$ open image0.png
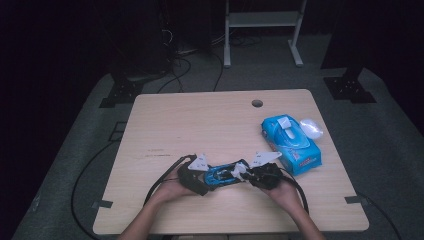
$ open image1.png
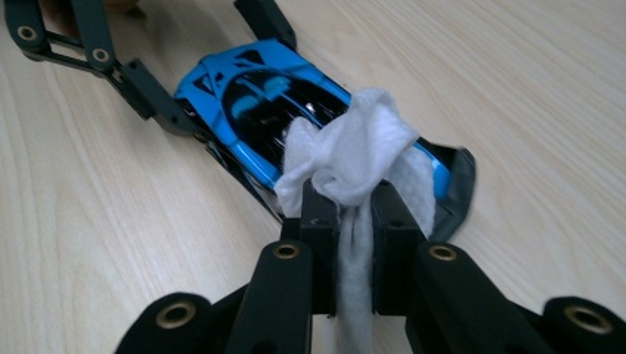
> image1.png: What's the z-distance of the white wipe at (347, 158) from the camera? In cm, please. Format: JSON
{"result_cm": 9.0}
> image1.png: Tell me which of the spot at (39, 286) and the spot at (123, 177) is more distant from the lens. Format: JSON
{"result": "spot at (123, 177)"}
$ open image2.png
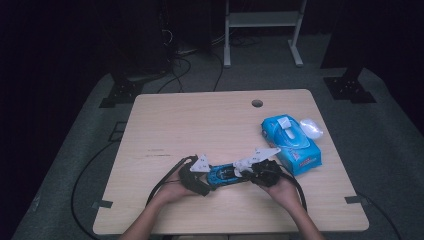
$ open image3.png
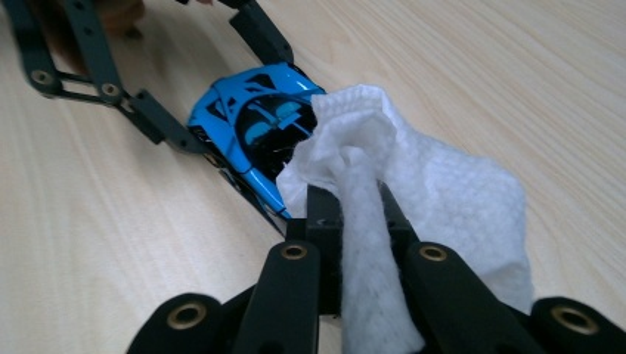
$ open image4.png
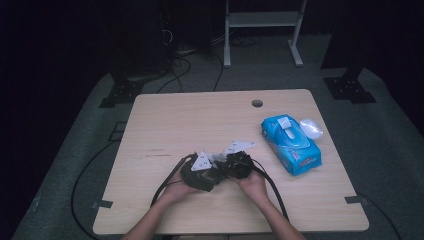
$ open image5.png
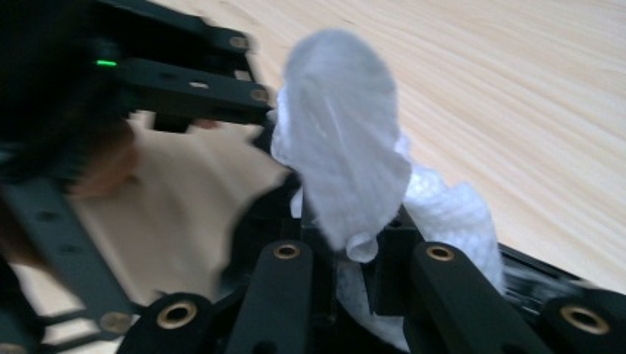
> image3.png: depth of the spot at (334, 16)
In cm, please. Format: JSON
{"result_cm": 23.0}
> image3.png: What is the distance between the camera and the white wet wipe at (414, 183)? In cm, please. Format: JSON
{"result_cm": 10.9}
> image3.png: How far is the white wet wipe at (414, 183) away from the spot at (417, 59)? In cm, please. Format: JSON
{"result_cm": 13.3}
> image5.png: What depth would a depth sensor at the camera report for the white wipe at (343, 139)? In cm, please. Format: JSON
{"result_cm": 8.1}
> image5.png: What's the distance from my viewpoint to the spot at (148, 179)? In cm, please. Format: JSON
{"result_cm": 18.5}
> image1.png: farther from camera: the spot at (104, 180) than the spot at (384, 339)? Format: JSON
{"result": true}
